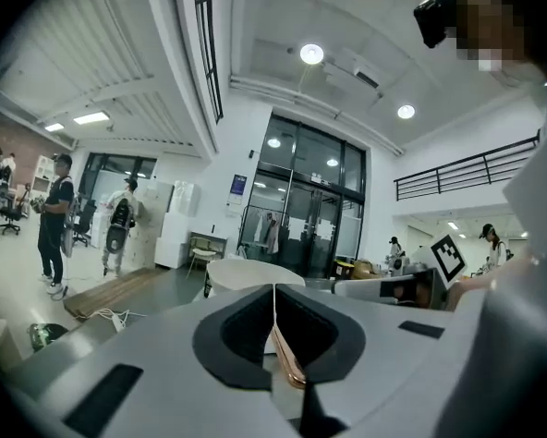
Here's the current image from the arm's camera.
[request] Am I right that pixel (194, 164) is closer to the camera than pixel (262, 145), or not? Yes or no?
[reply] yes
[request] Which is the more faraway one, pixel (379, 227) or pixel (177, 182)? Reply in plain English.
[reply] Pixel (379, 227) is farther.
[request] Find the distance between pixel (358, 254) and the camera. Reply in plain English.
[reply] Around 3.48m.
